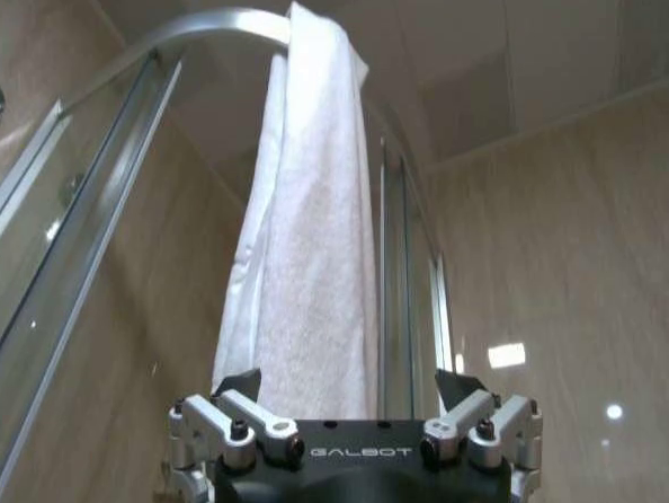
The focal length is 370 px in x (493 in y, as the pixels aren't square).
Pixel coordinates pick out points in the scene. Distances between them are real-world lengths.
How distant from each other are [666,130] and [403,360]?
3.582 ft

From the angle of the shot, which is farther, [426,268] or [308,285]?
[426,268]

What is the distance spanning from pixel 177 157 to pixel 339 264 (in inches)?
46.39

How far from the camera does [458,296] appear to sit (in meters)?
1.227

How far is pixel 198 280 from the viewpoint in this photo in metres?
1.449

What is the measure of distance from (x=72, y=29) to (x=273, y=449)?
1402mm

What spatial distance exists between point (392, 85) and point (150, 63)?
31.00 inches

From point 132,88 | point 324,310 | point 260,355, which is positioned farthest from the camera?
point 132,88

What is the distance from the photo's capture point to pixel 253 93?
137.6cm

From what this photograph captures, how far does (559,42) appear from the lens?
46.88 inches

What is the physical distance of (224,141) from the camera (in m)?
1.516

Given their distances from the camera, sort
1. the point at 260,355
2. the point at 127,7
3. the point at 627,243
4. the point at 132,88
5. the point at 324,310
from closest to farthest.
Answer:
1. the point at 260,355
2. the point at 324,310
3. the point at 132,88
4. the point at 627,243
5. the point at 127,7

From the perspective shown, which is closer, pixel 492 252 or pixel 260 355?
pixel 260 355

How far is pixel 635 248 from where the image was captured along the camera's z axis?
1051 mm

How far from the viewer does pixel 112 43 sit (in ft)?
4.087

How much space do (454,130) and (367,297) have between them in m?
1.053

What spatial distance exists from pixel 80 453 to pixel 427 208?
111.7cm

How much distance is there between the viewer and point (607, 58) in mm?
1214

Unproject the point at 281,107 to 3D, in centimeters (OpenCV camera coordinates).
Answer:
(-10.9, -21.9, 74.5)

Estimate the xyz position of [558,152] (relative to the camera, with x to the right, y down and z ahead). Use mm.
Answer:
(788, -261, 1300)

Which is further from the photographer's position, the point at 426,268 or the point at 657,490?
the point at 426,268

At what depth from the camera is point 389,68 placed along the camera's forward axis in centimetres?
126.9

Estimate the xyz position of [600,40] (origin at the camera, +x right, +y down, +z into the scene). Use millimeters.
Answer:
(851, -506, 1183)
